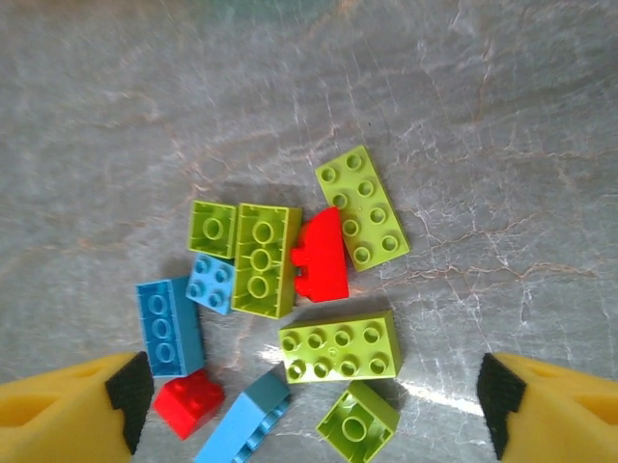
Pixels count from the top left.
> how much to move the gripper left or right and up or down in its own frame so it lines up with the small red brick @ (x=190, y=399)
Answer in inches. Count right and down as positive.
(-3.0, 5.0)
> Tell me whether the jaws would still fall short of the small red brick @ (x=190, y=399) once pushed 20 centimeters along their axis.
no
